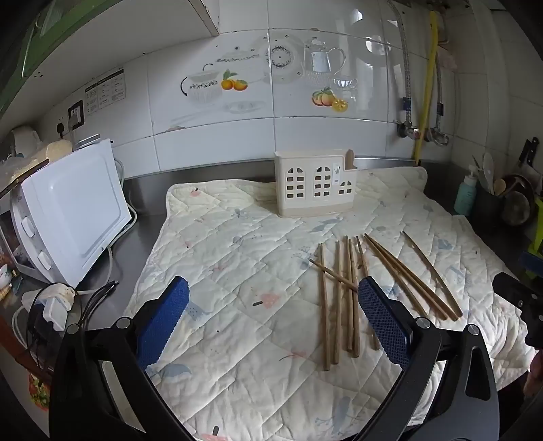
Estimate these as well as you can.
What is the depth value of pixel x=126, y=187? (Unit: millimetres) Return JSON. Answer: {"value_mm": 517}
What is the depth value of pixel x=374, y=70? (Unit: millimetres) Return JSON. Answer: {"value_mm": 416}
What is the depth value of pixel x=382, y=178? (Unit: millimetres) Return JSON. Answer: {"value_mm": 537}
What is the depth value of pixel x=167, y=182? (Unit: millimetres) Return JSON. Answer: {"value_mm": 523}
